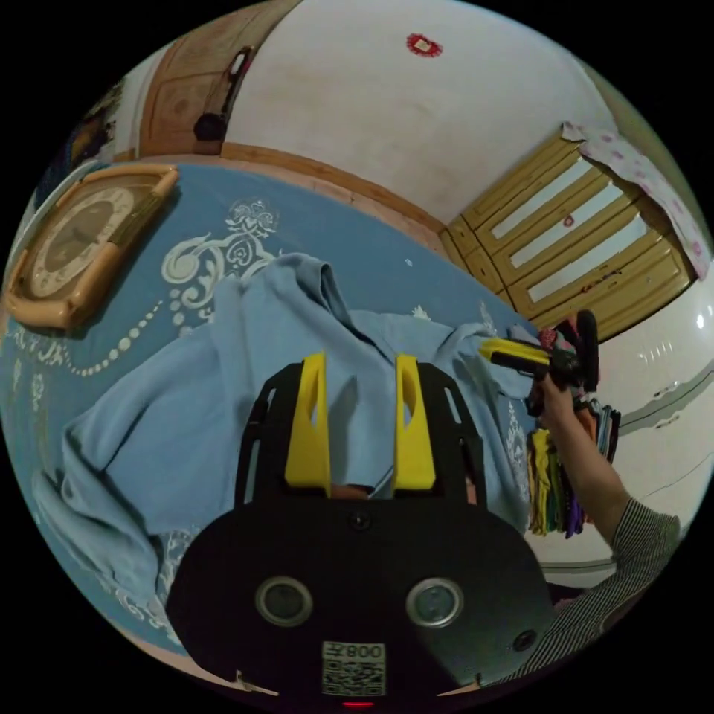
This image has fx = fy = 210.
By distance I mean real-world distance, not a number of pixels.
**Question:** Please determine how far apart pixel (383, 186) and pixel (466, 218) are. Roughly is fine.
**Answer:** 883 mm

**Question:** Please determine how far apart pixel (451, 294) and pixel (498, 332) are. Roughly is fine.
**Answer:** 270 mm

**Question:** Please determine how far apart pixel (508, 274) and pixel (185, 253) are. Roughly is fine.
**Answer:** 1936 mm

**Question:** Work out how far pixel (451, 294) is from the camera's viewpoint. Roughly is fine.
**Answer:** 503 mm

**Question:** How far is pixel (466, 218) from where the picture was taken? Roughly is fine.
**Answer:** 1609 mm

